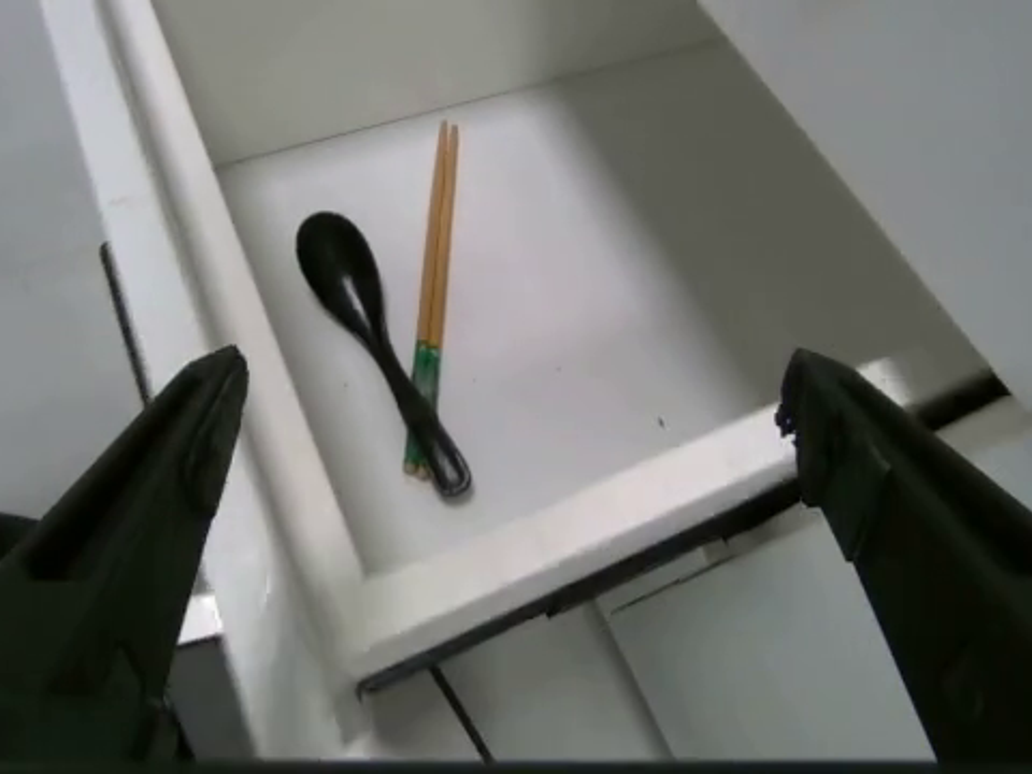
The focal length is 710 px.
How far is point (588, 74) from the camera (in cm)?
47.5
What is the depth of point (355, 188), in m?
0.424
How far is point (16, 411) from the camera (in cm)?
73.1
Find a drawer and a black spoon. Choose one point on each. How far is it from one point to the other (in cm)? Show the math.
Drawer: pixel (671, 248), depth ≈ 42.5 cm
Black spoon: pixel (332, 246), depth ≈ 37.9 cm
Gap across the image ≈ 19.7 cm
Depth gap = 42.5 − 37.9 = 4.6 cm
Distance = √(gap across the image² + depth gap²) = √(19.7² + 4.6²) = 20.2 cm
